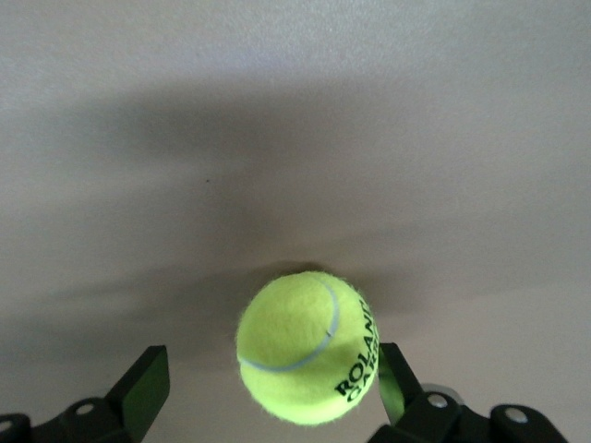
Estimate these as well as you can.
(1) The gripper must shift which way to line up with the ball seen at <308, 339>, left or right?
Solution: right
